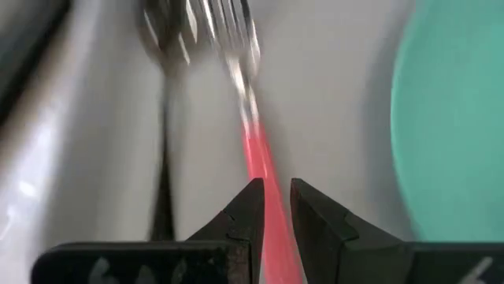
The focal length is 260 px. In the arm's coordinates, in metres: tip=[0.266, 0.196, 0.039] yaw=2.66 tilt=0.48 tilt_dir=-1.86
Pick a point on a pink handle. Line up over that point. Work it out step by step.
Pink handle: pixel (280, 256)
Going straight down, the gripper lands at: (278, 185)
Gap right in the picture ≈ 0.000 m
Gap up in the picture ≈ -0.038 m
Picture right, in the arm's axes = (cos(yaw), sin(yaw)) = (cos(2.66), sin(2.66)) = (-0.886, 0.463)
Picture up, in the arm's axes = (-sin(yaw), cos(yaw)) = (-0.463, -0.886)
Move = gap right · picture right + gap up · picture up = 0.000 · (-0.886, 0.463) + (-0.038) · (-0.463, -0.886) = (0.018, 0.034) m
Target = tip + move = (0.266, 0.196) + (0.018, 0.034) = (0.284, 0.230) m
Distance to move = √(0.018² + 0.034²) = 0.038 m
Lined up to begin with (within 0.02 m)? 0.038 ≥ 0.02, so no
